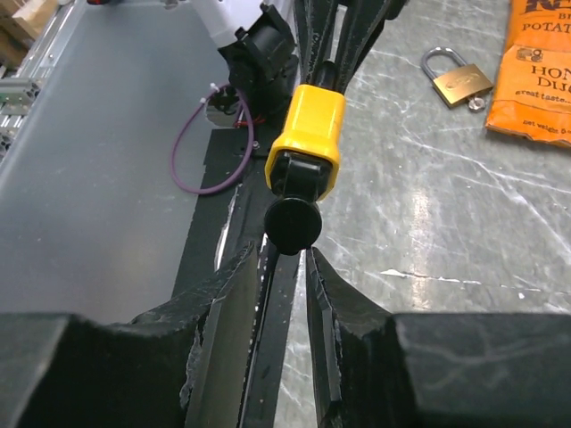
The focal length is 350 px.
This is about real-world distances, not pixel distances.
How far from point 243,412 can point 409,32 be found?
0.604m

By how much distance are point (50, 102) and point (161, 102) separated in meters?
0.232

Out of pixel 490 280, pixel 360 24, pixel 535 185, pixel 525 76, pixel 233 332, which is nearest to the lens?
pixel 233 332

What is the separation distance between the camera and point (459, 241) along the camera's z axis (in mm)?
423

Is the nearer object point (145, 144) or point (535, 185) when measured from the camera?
point (535, 185)

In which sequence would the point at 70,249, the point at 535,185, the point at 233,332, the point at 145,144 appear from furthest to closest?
the point at 145,144, the point at 70,249, the point at 535,185, the point at 233,332

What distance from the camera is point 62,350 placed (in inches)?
1.27

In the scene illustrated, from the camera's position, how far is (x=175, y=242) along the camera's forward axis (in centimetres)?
48.1

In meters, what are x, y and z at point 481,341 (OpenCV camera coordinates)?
(0.017, 0.012, 0.032)

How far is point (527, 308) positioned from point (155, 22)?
780mm

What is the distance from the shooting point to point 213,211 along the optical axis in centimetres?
49.0

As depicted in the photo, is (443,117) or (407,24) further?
(407,24)

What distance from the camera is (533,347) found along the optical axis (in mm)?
32

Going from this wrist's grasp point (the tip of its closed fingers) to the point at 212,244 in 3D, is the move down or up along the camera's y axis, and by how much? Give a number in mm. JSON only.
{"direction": "down", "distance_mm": 25}

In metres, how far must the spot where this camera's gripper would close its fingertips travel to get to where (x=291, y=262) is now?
0.303

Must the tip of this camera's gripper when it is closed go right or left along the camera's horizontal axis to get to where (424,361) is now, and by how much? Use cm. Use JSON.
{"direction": "right", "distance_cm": 1.7}

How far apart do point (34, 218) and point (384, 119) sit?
55.5 centimetres

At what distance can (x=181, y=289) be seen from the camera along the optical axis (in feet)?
1.477

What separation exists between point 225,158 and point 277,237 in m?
0.405

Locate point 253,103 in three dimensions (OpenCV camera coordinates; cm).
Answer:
(-5.6, -15.8, 51.1)

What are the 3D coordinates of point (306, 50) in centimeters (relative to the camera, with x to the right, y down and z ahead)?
(0.7, -7.8, 16.9)

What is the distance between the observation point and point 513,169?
448 mm

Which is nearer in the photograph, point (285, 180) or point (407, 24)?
point (285, 180)

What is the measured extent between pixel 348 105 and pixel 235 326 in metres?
0.487

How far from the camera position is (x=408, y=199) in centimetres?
45.6

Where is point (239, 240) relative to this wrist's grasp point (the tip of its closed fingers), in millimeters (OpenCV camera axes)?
(-65, 19, 319)

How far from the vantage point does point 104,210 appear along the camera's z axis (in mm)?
523
